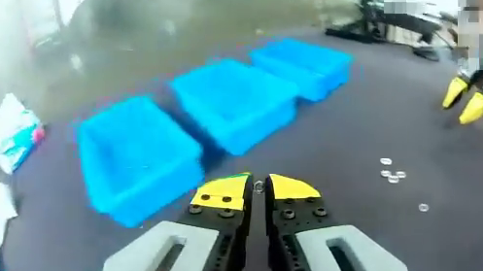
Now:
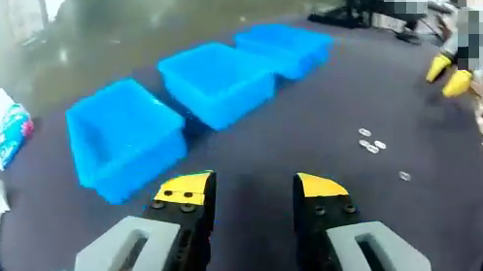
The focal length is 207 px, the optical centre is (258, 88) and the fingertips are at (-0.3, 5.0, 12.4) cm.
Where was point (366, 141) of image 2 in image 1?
[388, 170]
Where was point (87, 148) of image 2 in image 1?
[101, 169]
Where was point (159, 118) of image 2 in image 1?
[176, 144]
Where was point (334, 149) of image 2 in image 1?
[355, 179]
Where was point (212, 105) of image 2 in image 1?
[230, 130]
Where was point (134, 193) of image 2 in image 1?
[150, 216]
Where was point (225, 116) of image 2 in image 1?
[245, 140]
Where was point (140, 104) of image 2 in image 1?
[155, 127]
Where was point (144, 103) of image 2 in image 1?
[159, 126]
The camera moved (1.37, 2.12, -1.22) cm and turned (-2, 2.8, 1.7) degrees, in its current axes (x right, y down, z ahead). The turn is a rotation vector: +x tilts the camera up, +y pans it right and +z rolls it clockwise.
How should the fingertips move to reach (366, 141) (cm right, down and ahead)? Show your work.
Match in image 1: (388, 170)
Lens distortion: too large to triangulate
Estimated depth ≈ 21.7 cm
Right of the camera ≈ 13.0 cm
Down from the camera ≈ 6.2 cm
Offset = (right, down, depth) − fingertips = (13.0, 6.2, 21.7) − (-0.3, 5.0, 12.4) = (13.3, 1.2, 9.3) cm
Between the fingers? no
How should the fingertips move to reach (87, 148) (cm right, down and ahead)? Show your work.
Match in image 1: (101, 169)
Lens distortion: too large to triangulate
Estimated depth ≈ 18.3 cm
Right of the camera ≈ -21.1 cm
Down from the camera ≈ 7.4 cm
Offset = (right, down, depth) − fingertips = (-21.1, 7.4, 18.3) − (-0.3, 5.0, 12.4) = (-20.8, 2.4, 5.9) cm
Between the fingers? no
